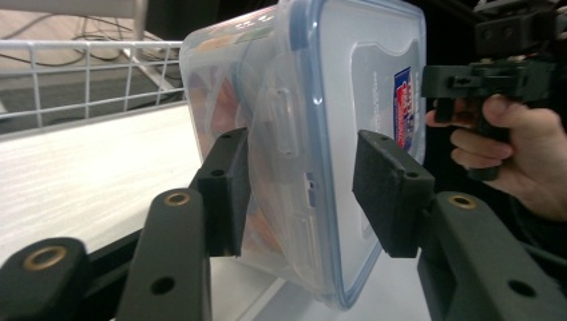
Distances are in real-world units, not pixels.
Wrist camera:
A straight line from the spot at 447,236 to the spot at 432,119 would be 24.6 cm long.
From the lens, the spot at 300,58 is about 10.0 cm away.
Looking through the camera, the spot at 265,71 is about 11.3 cm away.
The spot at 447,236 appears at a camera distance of 6.5 cm.
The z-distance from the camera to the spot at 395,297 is 44.6 cm.
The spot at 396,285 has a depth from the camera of 46.4 cm.
